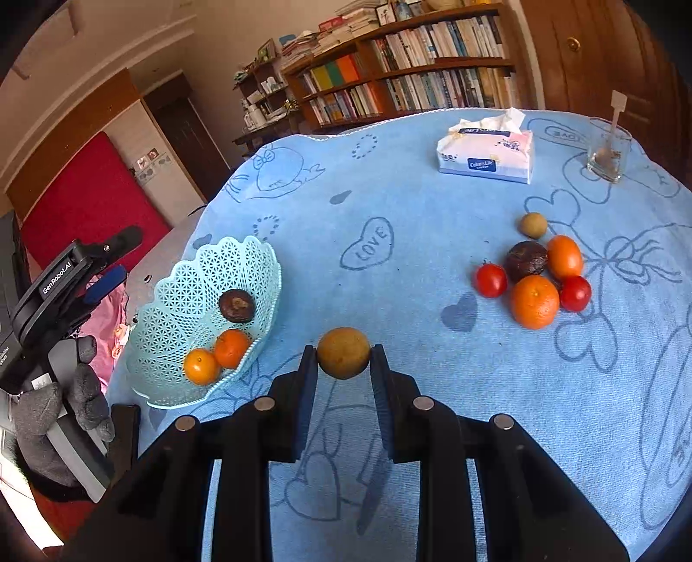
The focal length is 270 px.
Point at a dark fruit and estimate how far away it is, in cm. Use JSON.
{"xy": [527, 258], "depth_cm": 17.2}
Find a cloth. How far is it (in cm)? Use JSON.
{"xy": [380, 241], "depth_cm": 28.6}
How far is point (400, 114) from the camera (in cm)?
126.8
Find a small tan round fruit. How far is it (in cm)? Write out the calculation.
Location: (342, 348)
Endpoints: (343, 327), (343, 379)
Size in the image = 379 − 327 = 52 px
Physical size ≈ 2.4 cm
Depth = focal length × physical size ÷ size in the image = 270 × 2.4 ÷ 52 = 12.5 cm
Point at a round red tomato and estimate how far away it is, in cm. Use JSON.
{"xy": [491, 279], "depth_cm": 18.3}
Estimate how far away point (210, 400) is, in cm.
22.3
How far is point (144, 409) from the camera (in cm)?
23.5
